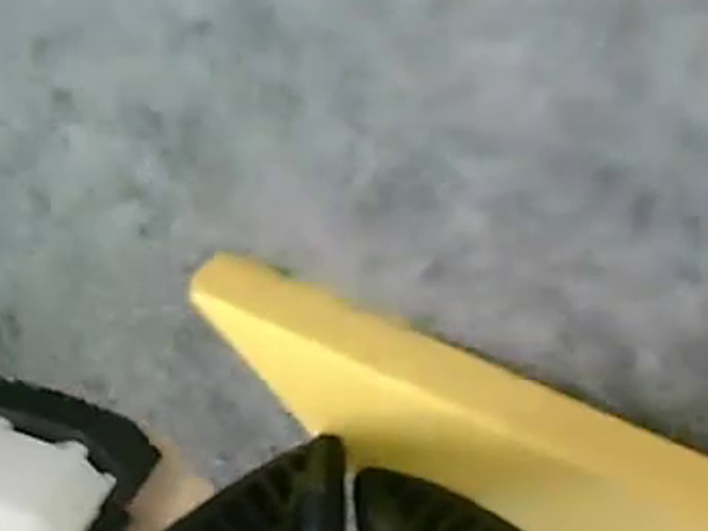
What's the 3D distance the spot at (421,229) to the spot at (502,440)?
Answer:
30 millimeters
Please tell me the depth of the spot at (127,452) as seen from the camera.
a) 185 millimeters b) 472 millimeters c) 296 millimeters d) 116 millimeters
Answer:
a) 185 millimeters
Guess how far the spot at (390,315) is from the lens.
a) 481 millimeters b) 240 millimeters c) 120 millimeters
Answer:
c) 120 millimeters
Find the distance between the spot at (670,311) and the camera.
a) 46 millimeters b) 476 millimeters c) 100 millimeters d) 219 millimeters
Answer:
c) 100 millimeters
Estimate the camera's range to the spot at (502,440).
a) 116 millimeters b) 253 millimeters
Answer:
a) 116 millimeters
